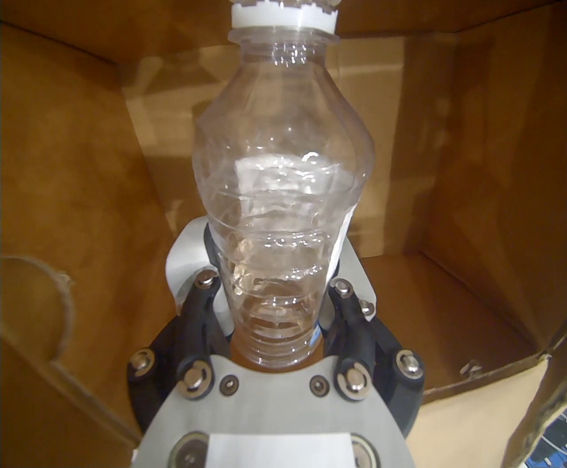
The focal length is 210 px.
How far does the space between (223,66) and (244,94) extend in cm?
13.1

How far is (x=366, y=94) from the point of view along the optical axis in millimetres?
181

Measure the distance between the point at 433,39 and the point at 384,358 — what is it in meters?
0.246

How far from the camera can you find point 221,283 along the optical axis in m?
0.094

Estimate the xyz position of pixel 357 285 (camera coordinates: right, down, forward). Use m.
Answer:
(0.038, 0.024, 0.099)

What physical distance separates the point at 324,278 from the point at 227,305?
0.150ft

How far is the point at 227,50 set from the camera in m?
0.155

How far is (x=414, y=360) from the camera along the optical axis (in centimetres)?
6.9

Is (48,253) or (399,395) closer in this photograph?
(399,395)

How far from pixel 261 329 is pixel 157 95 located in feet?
0.629

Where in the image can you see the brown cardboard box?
(66, 185)

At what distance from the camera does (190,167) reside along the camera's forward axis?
0.626ft

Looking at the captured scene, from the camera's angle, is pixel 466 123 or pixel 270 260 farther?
pixel 466 123

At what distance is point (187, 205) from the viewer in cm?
20.6

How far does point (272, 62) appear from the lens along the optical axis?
0.064 m

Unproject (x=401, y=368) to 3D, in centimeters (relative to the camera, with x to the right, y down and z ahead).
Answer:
(4.2, 4.4, 6.7)

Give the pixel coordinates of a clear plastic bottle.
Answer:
[284, 176]

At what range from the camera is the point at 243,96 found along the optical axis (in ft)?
0.222
